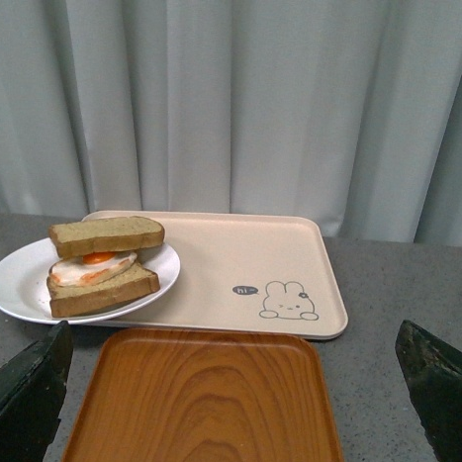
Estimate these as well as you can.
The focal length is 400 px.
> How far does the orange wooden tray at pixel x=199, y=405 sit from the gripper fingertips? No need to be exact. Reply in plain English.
Distance is 29 cm.
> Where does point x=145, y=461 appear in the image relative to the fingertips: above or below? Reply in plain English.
Point x=145, y=461 appears below the fingertips in the image.
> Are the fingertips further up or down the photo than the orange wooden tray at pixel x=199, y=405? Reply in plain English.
In the photo, the fingertips appear further up.
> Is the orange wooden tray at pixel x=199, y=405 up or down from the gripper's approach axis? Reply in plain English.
Shift down.
